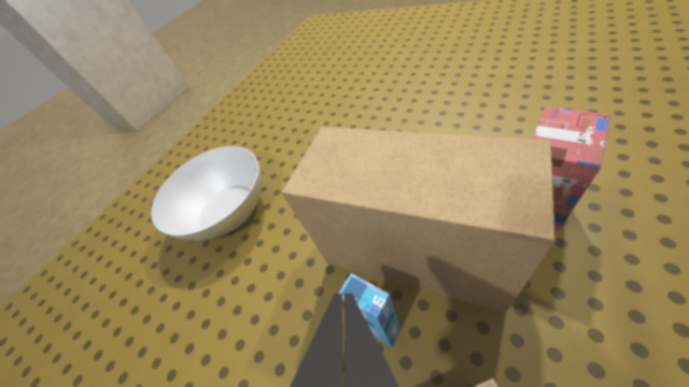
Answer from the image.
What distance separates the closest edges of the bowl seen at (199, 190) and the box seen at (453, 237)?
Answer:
4.8 in
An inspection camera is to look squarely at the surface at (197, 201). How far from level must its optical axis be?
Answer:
43°
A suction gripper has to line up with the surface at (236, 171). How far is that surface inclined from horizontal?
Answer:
52°
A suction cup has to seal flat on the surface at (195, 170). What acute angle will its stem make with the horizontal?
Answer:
19°
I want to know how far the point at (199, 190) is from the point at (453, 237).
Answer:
17.1 in
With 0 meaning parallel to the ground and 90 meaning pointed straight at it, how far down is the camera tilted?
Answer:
49°
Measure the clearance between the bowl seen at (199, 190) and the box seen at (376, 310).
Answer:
8.2 in
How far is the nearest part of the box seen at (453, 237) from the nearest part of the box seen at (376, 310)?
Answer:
1.6 in
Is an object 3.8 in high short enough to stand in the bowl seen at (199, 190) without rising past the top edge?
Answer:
no
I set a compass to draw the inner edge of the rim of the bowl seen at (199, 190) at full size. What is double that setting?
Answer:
6.5 in
